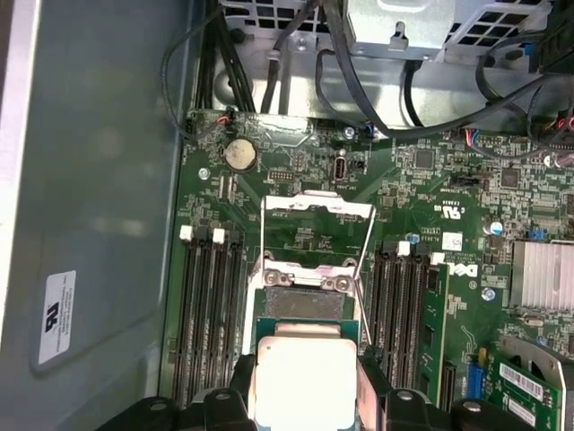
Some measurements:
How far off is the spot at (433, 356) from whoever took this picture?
209 mm
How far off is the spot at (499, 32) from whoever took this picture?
229 mm
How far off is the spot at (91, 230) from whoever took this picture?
141 mm
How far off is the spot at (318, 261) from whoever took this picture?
236 mm
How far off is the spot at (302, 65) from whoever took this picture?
255 mm
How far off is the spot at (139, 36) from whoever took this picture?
166 mm
